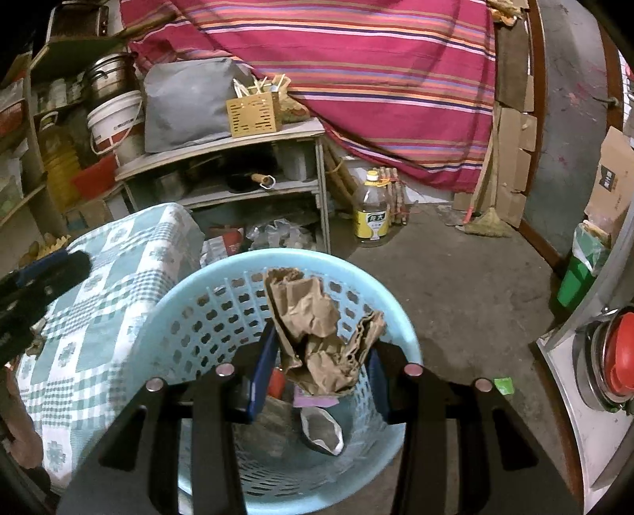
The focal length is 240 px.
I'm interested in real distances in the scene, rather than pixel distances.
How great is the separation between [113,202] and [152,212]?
405 mm

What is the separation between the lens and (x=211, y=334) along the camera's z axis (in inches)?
10.41

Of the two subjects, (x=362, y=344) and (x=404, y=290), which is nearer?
(x=362, y=344)

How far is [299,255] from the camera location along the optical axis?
0.260 m

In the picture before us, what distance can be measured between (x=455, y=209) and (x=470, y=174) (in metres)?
0.248

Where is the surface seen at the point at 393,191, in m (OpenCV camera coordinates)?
(0.342, -0.310, 1.038)

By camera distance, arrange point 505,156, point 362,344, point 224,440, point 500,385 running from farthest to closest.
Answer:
point 505,156, point 500,385, point 362,344, point 224,440

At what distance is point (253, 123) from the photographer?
63.5cm

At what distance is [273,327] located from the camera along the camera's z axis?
107 mm

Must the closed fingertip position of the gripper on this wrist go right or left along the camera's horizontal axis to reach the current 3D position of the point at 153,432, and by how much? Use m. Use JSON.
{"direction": "left", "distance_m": 0.045}

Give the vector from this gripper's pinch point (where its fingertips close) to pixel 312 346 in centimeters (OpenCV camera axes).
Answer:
(-0.3, 0.0, -3.0)

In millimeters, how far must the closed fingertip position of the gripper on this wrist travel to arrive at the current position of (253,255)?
157

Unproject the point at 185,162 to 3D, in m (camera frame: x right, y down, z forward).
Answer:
(-0.525, -0.386, 0.807)

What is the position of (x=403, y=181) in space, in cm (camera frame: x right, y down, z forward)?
(46.2, -42.8, 122.0)

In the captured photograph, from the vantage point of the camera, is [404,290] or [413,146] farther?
[413,146]

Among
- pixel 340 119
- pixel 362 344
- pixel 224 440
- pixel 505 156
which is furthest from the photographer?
pixel 505 156

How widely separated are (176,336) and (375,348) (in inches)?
8.47

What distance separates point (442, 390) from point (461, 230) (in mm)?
1325

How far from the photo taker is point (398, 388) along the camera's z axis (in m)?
0.070

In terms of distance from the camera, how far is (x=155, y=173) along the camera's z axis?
770 millimetres

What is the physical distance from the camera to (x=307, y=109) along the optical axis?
2.654 feet

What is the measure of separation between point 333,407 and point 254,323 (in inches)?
6.03

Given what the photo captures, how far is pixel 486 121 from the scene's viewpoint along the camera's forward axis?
93.2cm

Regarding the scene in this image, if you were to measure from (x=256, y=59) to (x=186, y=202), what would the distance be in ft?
2.120

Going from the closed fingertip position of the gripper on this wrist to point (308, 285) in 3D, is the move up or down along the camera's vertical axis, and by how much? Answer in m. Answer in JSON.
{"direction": "up", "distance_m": 0.026}

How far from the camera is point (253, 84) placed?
2.410 ft
